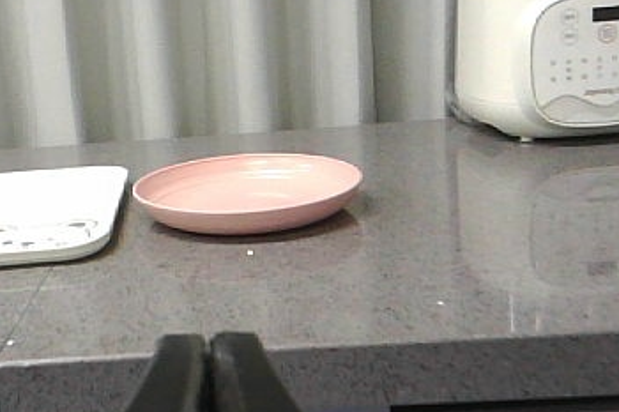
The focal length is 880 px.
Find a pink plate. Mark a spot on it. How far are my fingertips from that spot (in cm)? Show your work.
Where the fingertips would meet: at (212, 399), depth ≈ 12.0 cm
Pink plate: at (239, 193), depth ≈ 78.8 cm
Ahead = object depth − fingertip depth = 78.8 − 12.0 = 66.8 cm
Right of the fingertips ≈ 2.5 cm
Down from the fingertips ≈ -1.8 cm
Straight-line distance = √(ahead² + right² + down²) = √(66.8² + 2.5² + (-1.8)²) = 66.9 cm
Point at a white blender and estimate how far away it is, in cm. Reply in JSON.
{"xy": [566, 46], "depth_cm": 86.5}
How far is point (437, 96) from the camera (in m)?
1.130
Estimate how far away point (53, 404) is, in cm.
50.4
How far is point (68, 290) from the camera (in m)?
0.604
